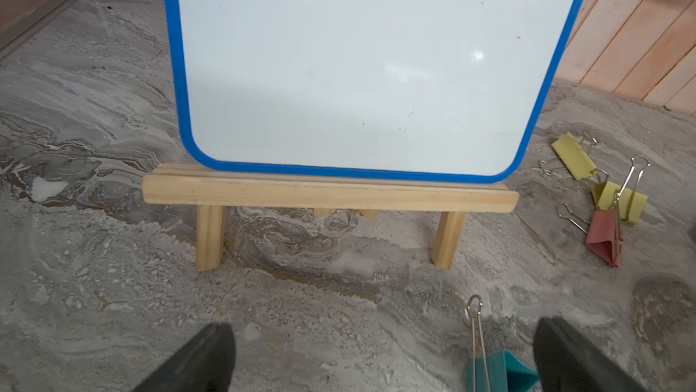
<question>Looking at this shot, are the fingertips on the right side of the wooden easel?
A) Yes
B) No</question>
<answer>A</answer>
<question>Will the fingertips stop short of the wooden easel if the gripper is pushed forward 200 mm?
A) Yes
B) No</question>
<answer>B</answer>
